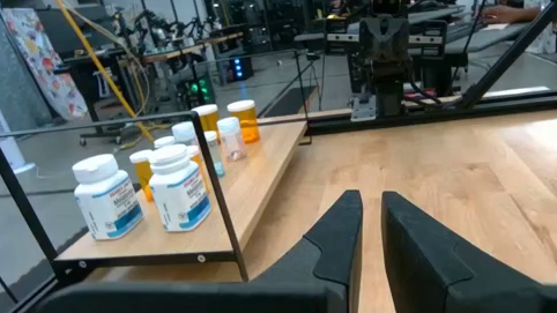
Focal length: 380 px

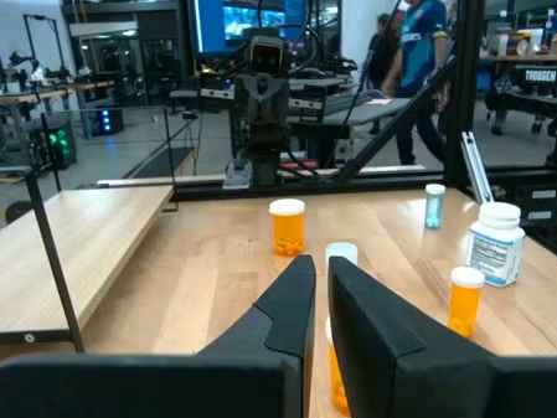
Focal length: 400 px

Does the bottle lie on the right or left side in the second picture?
right
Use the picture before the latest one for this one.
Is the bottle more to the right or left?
left
